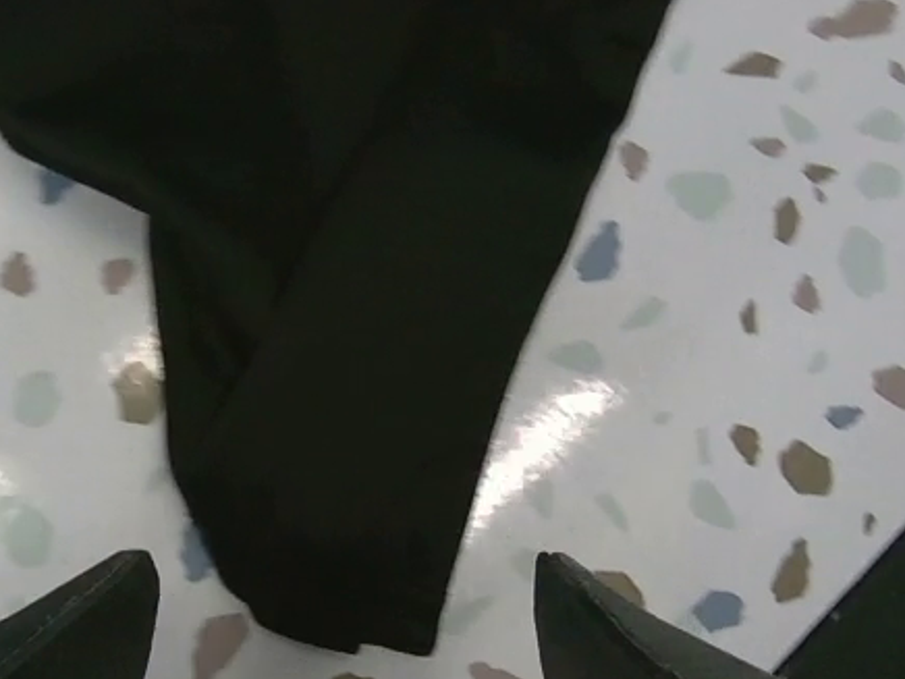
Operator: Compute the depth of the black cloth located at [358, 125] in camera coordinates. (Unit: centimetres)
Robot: 21.7 cm.
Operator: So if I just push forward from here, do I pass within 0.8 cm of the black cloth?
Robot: No.
